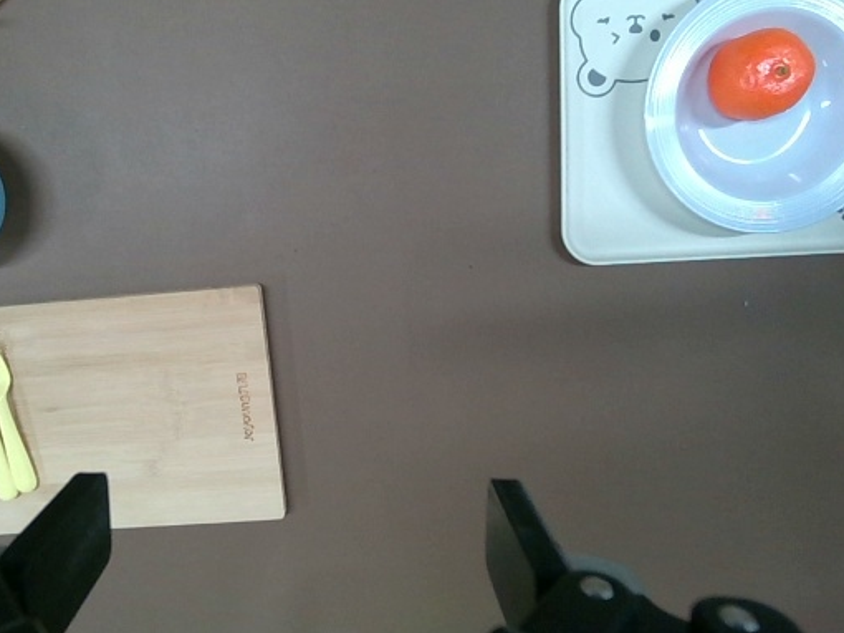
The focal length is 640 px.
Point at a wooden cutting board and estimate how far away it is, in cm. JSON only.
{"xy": [144, 390], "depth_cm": 63.2}
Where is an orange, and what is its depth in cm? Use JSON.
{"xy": [762, 70], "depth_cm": 52.4}
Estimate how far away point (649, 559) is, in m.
0.647
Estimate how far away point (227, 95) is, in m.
0.600
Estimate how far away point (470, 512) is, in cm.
64.9
